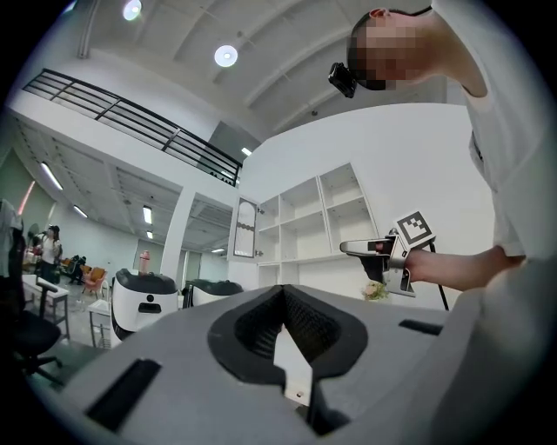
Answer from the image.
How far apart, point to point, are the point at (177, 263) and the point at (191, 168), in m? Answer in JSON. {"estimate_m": 1.557}
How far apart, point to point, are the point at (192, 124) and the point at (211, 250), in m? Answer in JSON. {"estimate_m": 5.803}
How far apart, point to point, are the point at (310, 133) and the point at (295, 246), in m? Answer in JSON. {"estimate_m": 1.602}
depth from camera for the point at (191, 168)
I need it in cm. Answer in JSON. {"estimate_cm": 191.6}
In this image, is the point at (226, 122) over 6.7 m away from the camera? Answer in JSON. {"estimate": false}
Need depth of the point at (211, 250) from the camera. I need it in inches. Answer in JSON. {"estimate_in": 252.9}
